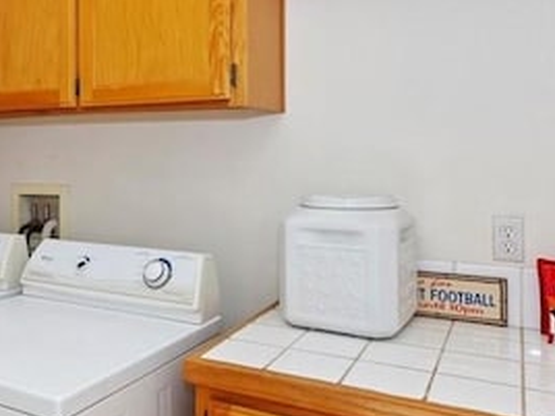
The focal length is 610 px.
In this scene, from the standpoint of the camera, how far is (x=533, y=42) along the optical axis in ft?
5.56

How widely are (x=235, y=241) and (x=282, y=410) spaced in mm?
790

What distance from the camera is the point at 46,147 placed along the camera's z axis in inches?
90.1

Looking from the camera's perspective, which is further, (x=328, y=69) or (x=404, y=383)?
(x=328, y=69)

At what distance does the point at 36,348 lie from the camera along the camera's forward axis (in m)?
1.46

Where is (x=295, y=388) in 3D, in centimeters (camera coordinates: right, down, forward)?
(2, 36, 131)

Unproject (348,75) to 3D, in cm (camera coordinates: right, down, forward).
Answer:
(20, -40, 188)

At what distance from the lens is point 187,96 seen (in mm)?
1663

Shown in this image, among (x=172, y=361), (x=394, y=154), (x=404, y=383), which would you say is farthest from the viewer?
(x=394, y=154)

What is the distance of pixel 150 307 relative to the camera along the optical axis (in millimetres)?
1775

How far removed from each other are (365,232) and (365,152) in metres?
0.39

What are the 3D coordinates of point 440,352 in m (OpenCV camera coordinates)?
(0.35, 0.32, 1.53)

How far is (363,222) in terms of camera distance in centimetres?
157

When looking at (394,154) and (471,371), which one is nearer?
(471,371)

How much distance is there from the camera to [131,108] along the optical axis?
1.77 metres

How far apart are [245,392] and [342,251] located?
0.43 metres

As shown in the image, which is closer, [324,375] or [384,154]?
[324,375]

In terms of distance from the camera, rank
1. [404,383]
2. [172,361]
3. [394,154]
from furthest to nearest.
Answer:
1. [394,154]
2. [172,361]
3. [404,383]

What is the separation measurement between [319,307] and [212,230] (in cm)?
58

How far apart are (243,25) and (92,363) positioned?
0.94 metres

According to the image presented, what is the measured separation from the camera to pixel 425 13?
1.78m

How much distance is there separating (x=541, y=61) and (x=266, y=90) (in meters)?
0.71

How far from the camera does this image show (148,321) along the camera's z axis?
1.74m
